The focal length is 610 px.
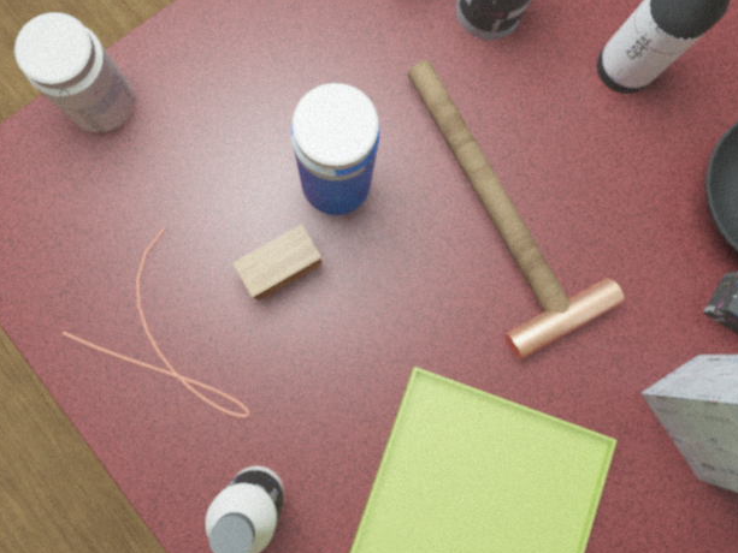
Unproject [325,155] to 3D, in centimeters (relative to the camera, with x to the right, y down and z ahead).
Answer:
(-3.2, -8.7, 43.8)

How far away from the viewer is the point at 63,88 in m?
0.492

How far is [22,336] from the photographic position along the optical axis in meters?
0.555

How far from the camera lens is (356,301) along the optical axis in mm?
576

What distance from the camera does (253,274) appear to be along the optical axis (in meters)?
0.534

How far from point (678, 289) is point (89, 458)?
126.1 cm

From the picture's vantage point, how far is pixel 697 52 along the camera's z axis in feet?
2.065

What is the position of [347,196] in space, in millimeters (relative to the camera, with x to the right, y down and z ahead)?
(-19, -69, 520)

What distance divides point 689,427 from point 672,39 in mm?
329

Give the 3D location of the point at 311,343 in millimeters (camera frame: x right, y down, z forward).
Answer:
(-55, 63, 569)

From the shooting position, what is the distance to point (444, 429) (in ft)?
1.841

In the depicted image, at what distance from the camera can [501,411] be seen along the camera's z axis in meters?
0.566

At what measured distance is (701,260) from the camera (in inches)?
23.60

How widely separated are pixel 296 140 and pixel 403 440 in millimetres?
289

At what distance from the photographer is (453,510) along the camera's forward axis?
0.552 metres
